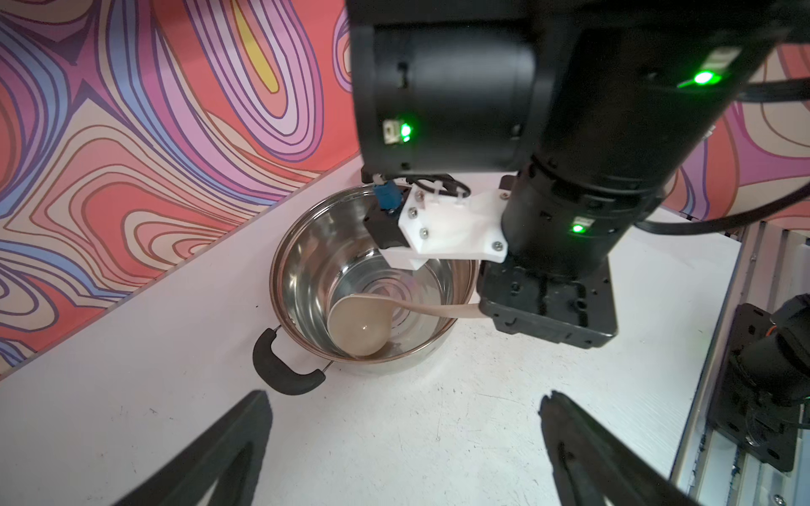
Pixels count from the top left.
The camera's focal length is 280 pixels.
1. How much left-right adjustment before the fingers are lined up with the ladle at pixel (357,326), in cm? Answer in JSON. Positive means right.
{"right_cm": -6.2}
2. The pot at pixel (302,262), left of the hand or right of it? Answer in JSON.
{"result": "left"}
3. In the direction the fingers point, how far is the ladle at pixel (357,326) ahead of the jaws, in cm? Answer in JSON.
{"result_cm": 21.4}
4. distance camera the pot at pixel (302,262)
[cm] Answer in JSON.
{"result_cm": 39.5}
